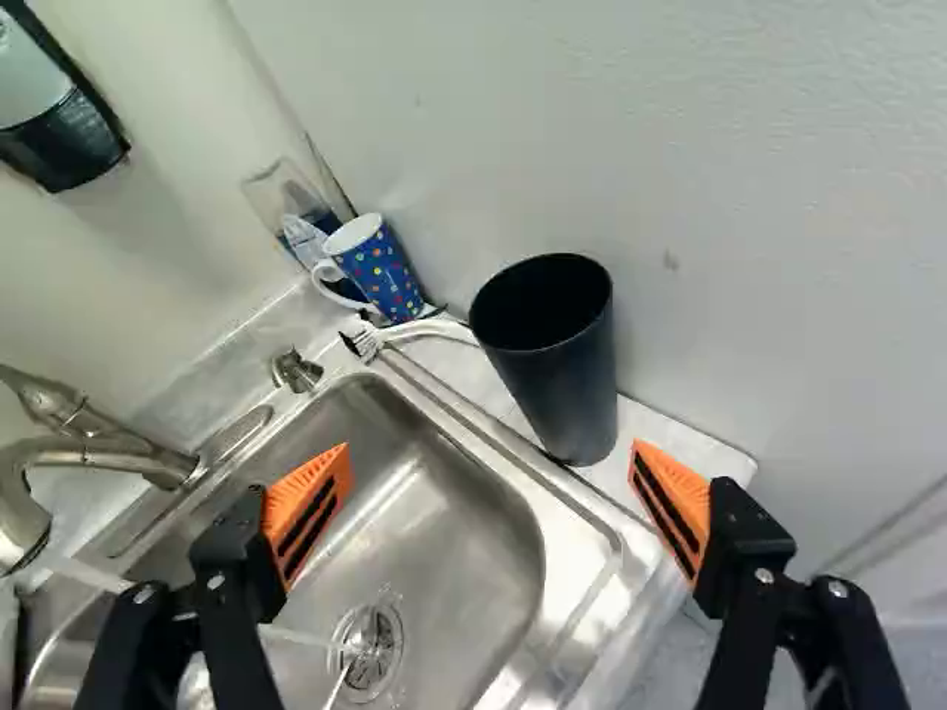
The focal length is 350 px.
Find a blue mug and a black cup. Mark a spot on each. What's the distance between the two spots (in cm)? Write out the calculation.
Blue mug: pixel (363, 250), depth ≈ 43.7 cm
Black cup: pixel (540, 317), depth ≈ 25.9 cm
Difference in the image plane ≈ 22.4 cm
Depth difference = 43.7 - 25.9 = 17.8 cm
Straight-line distance = √(difference in the image plane² + depth difference²) = √(22.4² + 17.8²) = 28.6 cm
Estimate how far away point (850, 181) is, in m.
0.120
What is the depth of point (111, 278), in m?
0.424
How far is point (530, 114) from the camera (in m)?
0.199
